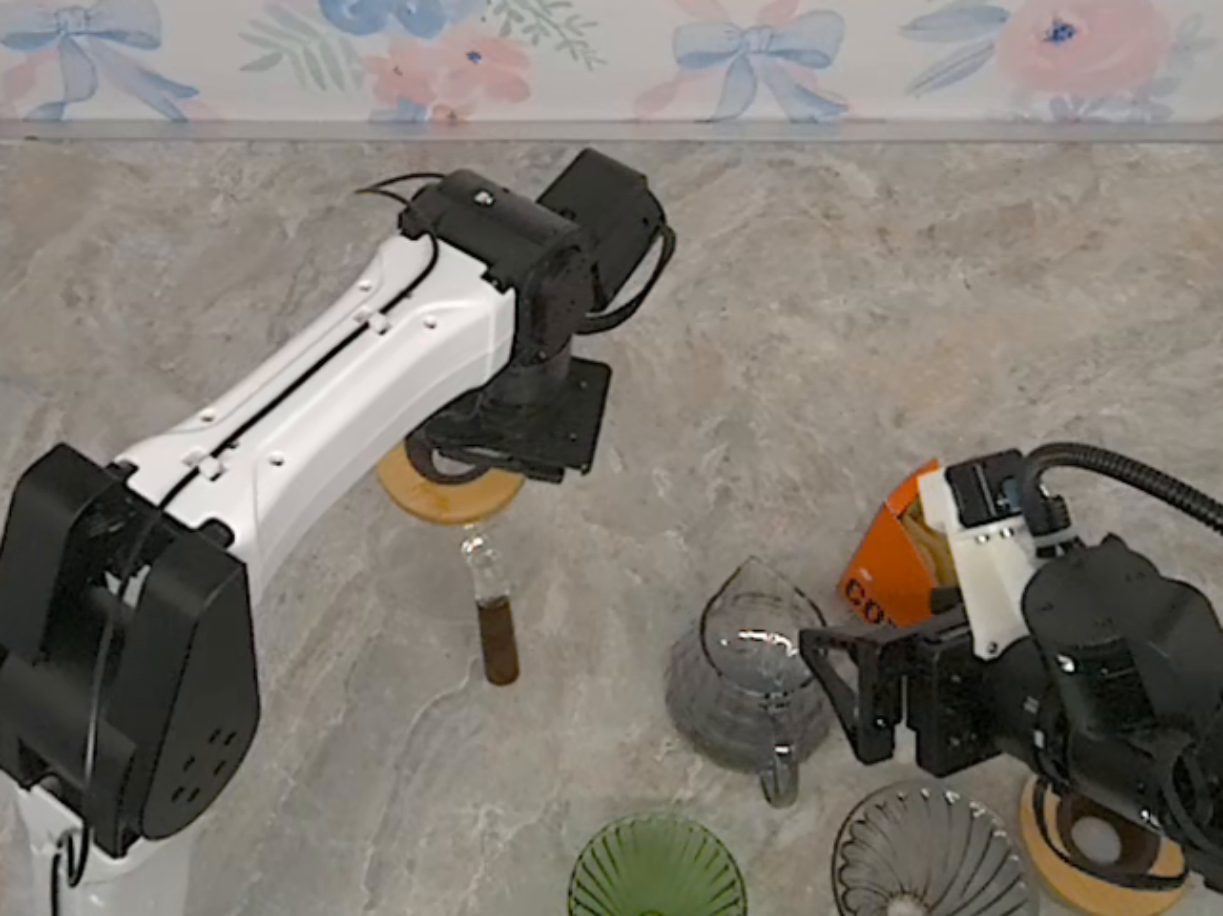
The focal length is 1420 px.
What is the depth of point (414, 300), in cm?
59.8
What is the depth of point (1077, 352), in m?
1.10
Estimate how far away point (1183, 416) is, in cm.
107.0
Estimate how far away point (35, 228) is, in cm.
118.1
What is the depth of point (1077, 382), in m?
1.09
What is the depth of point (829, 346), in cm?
110.9
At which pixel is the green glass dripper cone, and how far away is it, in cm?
(657, 907), 82.7 cm
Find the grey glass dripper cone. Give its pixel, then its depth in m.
(928, 878), 0.820 m
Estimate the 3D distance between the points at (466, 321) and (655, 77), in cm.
69.0
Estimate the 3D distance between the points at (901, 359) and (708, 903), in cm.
45.8
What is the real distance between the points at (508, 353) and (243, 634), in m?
0.19
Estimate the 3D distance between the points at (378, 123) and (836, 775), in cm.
68.8
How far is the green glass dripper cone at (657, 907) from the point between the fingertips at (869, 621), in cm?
21.7
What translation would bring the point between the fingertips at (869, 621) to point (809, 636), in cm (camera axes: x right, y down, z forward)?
-3.9, -0.1, -3.8
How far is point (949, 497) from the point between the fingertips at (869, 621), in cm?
11.7
